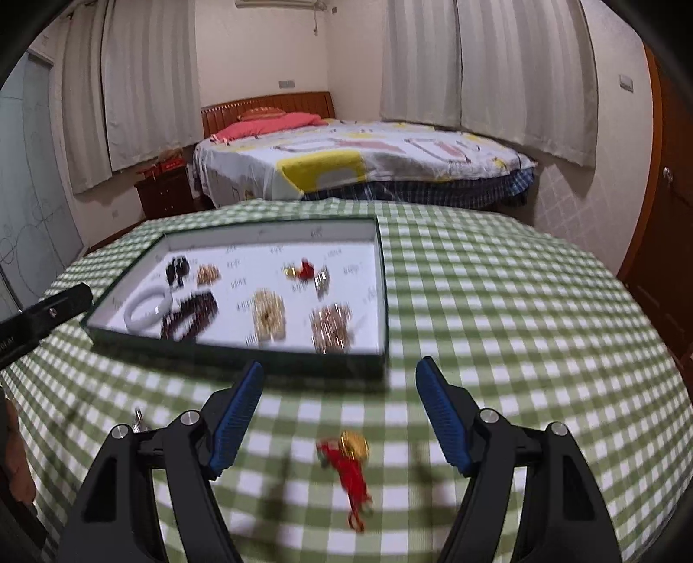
[request] hey which is further back, point (x=263, y=129) or point (x=469, y=253)
Return JSON.
[reply] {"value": "point (x=263, y=129)"}
[request] Quick sanity check: point (x=337, y=237) more than 0.43 meters out from the camera? Return JSON.
[reply] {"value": false}
[request] How far from the camera would you say point (x=430, y=303) is? Use metres. Return JSON.
[reply] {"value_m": 0.241}
[request] Please report the distance between the lens and point (x=173, y=143). Use metres. Return JSON.
[reply] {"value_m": 1.708}
[request] Camera distance of point (x=484, y=100)? Use metres. Return JSON.
[reply] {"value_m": 1.067}
[request] So how far away from us is point (x=264, y=369) in this picture? Use metres. Return JSON.
[reply] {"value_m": 0.183}
